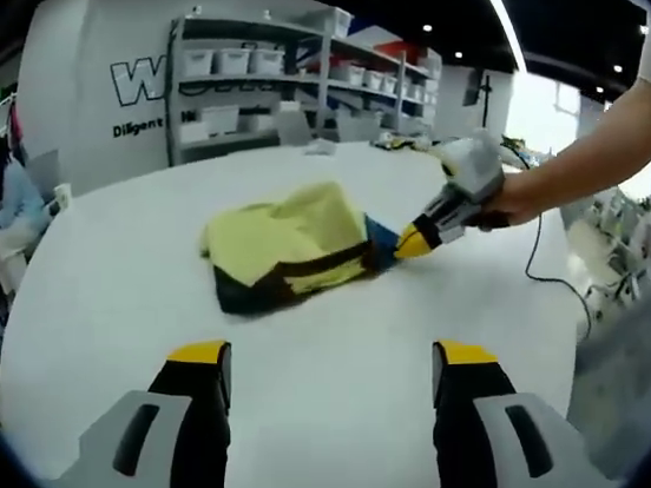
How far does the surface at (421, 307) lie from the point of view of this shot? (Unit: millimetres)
268 millimetres.

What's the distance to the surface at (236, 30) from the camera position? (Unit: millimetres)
1587 millimetres.

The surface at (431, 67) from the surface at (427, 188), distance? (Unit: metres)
4.837 metres.

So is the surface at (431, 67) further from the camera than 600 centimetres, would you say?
No.

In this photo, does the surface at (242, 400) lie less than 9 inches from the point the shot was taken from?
Yes.

